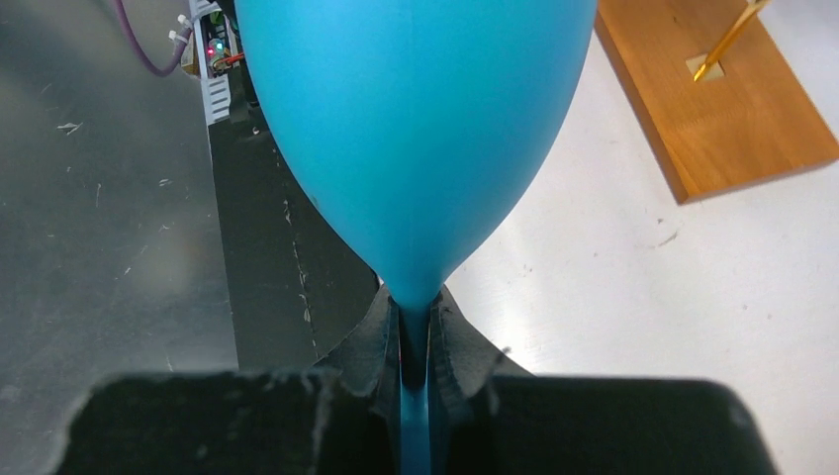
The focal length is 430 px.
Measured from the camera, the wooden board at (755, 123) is 336 mm away.
